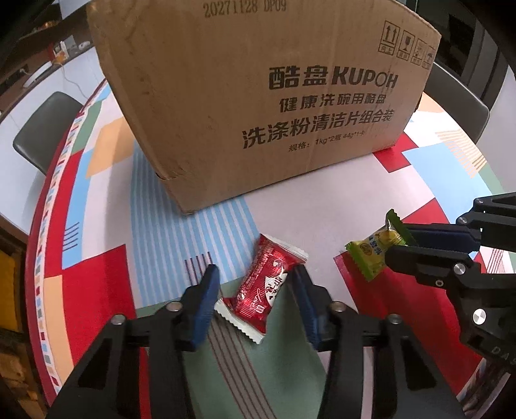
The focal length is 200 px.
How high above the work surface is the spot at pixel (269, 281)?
1.9 cm

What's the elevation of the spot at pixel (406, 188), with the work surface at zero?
0.0 cm

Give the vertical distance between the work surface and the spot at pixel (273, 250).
1.5 cm

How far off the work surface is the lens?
12.8 cm

